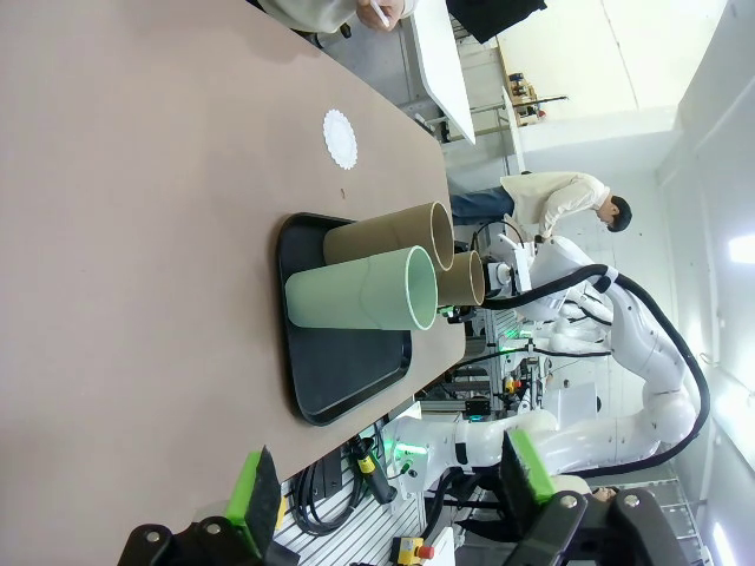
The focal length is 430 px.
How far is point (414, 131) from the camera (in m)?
0.952
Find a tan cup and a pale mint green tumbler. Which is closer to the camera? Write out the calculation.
Tan cup: pixel (422, 224), depth ≈ 48.6 cm
Pale mint green tumbler: pixel (383, 291), depth ≈ 40.9 cm
Depths: 40.9 < 48.6
Closer to the camera: pale mint green tumbler
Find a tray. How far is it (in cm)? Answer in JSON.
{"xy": [336, 368], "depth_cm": 56.5}
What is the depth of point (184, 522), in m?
0.316
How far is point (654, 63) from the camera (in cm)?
371.9
